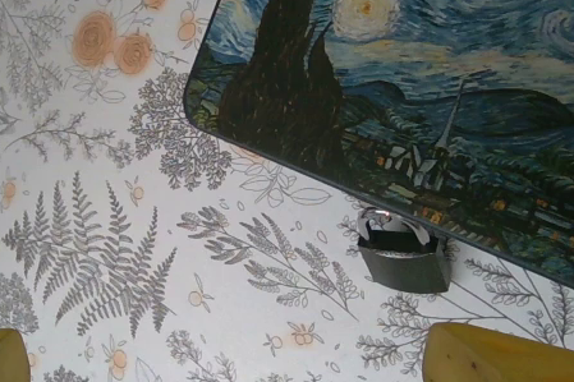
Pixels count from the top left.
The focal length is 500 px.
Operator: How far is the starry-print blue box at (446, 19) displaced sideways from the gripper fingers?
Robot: 69 millimetres to the right
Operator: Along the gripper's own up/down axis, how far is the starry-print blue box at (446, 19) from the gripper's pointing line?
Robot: 46 millimetres up
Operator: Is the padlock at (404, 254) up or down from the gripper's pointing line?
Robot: Down
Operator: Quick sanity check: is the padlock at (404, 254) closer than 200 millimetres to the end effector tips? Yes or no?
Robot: Yes
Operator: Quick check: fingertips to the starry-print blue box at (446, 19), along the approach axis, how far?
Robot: 86 millimetres
